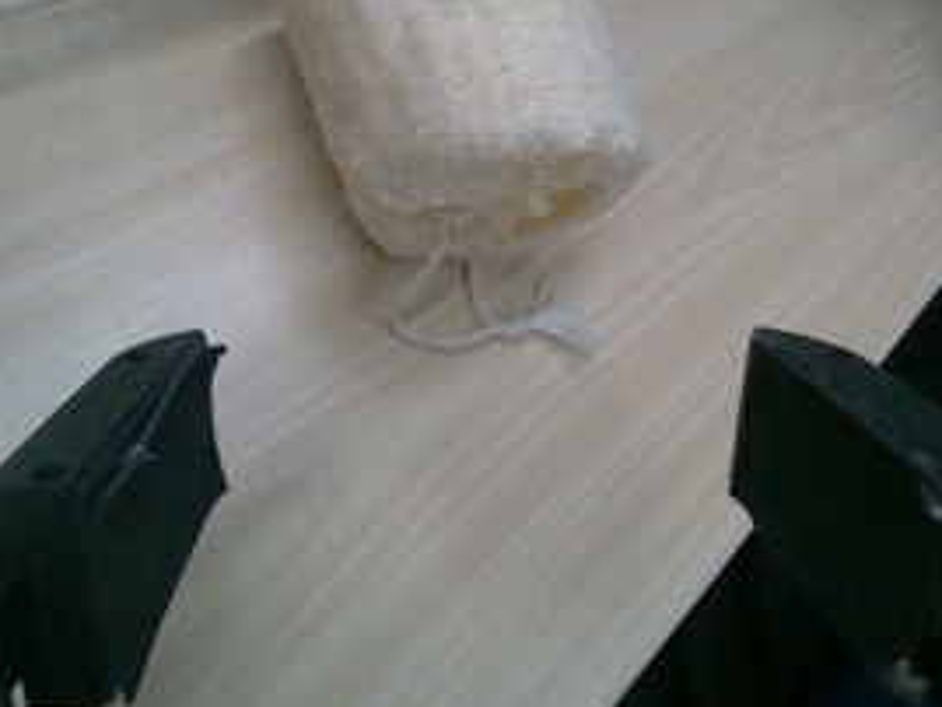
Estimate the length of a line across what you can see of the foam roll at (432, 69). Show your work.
True span ≈ 5.9 cm
Opposite edges: (319, 115), (592, 6)
Apparent span = sqrt((592 - 319)^2 + (115 - 6)^2) = 294 px
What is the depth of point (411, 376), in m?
0.169
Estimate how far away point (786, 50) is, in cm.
27.4
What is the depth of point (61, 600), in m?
0.067
